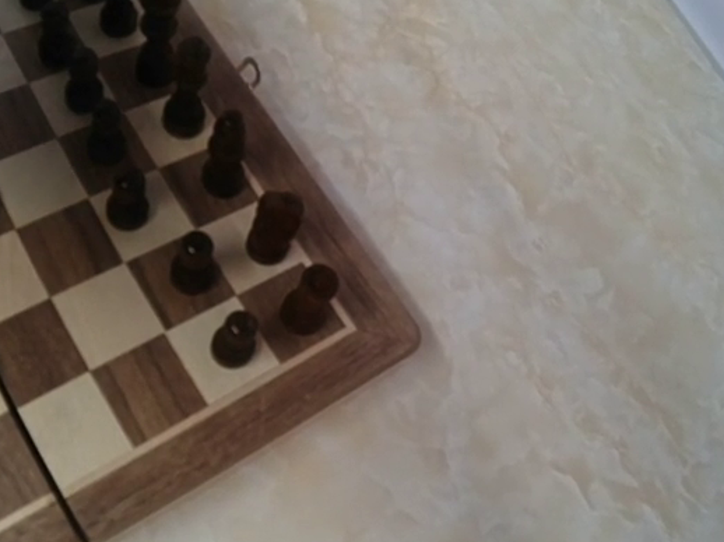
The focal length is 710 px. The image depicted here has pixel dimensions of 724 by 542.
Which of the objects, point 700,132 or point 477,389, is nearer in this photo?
point 477,389

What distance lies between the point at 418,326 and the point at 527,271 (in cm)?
6.6

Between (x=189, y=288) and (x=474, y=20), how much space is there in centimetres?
24.9

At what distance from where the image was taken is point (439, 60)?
0.379 m

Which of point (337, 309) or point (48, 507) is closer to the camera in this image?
point (48, 507)

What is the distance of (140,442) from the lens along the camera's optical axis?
22.8 centimetres

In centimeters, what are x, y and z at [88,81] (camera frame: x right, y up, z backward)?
(-10.6, 7.3, -26.2)

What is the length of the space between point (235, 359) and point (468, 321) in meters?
0.116

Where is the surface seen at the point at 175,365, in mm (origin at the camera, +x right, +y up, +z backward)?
(-65, -33, -243)

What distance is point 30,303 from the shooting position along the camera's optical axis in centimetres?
23.6

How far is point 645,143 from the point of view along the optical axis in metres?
0.400

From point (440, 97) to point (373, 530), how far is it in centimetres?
22.0

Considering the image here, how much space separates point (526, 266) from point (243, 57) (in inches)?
6.74

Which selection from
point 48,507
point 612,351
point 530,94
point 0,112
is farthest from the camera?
point 530,94

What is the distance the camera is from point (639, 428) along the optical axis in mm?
317

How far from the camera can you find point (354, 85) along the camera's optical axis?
0.353m

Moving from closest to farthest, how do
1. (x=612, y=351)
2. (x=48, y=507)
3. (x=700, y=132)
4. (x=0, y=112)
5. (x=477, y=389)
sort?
(x=48, y=507), (x=0, y=112), (x=477, y=389), (x=612, y=351), (x=700, y=132)

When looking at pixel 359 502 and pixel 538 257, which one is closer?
pixel 359 502

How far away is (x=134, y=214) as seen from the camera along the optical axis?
252 mm

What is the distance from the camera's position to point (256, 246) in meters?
0.261

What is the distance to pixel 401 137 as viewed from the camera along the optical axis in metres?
0.348

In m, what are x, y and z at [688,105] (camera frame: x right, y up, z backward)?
(0.211, 0.107, -0.430)

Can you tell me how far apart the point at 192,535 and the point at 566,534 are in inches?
6.05
